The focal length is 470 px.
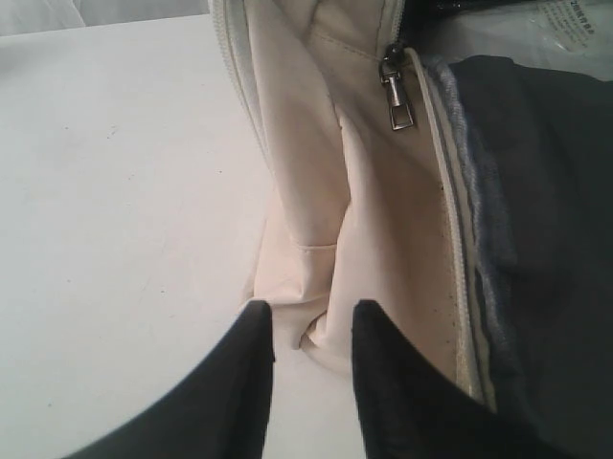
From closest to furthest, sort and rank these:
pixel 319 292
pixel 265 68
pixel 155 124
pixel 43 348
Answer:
pixel 265 68 < pixel 319 292 < pixel 43 348 < pixel 155 124

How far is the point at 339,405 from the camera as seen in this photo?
233mm

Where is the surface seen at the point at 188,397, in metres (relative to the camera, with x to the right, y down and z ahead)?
(-0.018, 0.030, 0.075)

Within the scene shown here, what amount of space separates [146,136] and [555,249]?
0.376m

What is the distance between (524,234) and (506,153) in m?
0.039

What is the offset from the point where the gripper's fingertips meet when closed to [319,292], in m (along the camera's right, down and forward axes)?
(0.005, 0.007, 0.098)

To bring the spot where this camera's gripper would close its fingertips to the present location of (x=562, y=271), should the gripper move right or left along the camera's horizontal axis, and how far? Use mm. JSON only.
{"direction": "right", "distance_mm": 104}

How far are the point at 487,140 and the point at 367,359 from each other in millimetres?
155

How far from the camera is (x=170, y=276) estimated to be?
314mm

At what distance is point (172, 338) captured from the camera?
278 millimetres

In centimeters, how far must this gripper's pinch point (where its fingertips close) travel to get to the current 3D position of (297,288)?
10.0

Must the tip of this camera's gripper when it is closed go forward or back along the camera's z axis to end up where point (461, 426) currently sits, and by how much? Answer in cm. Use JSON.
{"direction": "back", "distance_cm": 5.3}

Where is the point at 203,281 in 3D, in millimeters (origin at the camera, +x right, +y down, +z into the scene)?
(-66, 48, 308)

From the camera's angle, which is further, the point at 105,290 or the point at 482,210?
the point at 105,290

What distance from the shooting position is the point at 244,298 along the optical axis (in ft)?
0.956

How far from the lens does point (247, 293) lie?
295 millimetres

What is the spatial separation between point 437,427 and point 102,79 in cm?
60.0

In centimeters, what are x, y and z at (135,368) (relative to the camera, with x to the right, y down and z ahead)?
(-9.5, 9.0, 26.6)

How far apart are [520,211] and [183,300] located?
0.201 metres

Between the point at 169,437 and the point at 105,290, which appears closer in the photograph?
the point at 169,437

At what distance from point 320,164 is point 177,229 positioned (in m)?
0.190

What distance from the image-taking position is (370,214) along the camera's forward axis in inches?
7.23

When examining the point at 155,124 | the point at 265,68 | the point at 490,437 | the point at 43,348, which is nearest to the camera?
the point at 490,437

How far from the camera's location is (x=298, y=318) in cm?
23.4

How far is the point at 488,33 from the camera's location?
13.47 inches

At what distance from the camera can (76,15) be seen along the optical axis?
0.737m

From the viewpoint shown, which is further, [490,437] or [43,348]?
[43,348]
